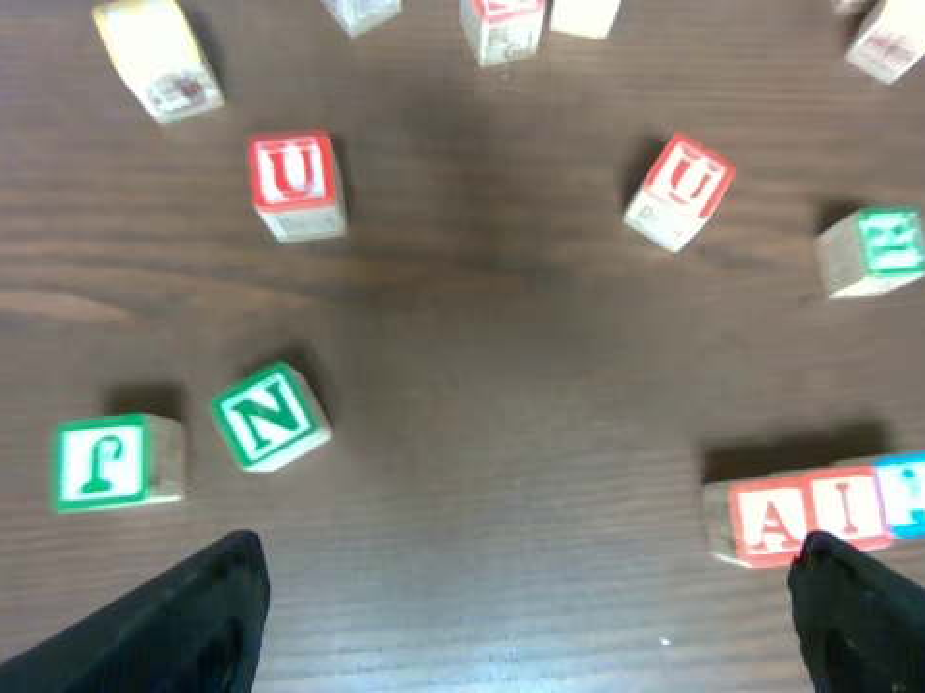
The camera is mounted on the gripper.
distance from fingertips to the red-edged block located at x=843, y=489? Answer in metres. 0.192m
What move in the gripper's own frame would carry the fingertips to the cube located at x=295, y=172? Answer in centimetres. 8.7cm to the left, 2.7cm up and 17.4cm forward
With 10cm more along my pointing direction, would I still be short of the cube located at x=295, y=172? yes
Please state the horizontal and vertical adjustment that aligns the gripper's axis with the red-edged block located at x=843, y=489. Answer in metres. 0.124m to the right and 0.083m down
